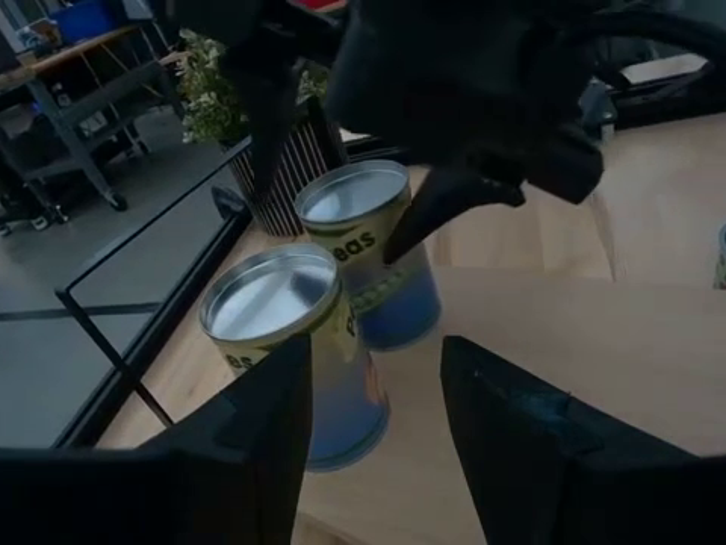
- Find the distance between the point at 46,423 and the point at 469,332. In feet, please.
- Looks like 6.4 ft.
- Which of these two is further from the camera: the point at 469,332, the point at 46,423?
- I'd go with the point at 46,423.
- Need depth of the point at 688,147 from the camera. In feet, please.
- 1.6 ft or so.
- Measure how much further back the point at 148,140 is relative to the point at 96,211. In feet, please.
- 2.5 ft behind.
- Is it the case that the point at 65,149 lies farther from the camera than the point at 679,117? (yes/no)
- yes
